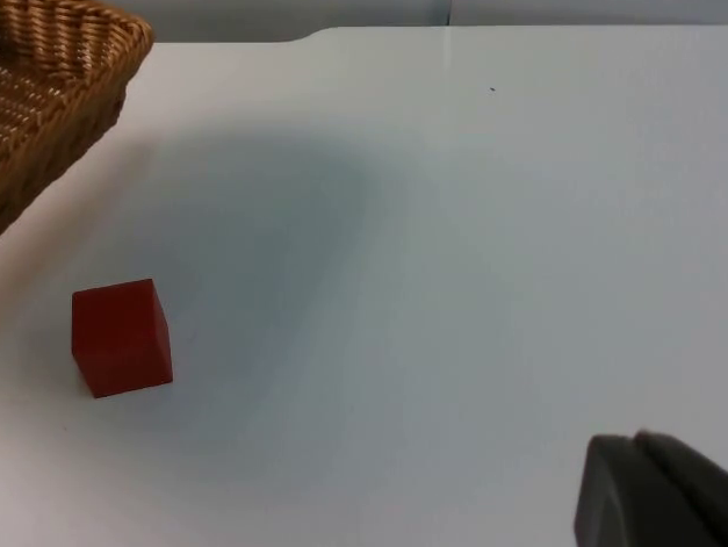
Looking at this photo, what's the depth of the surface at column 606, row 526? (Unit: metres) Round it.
0.10 metres.
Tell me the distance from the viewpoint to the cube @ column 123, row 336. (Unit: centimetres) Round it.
42 centimetres.
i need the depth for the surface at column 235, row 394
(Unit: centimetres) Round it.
45 centimetres.
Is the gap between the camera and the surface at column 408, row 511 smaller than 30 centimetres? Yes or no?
No.
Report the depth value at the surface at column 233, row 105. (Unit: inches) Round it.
26 inches.
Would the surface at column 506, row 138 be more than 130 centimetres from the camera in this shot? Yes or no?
No.
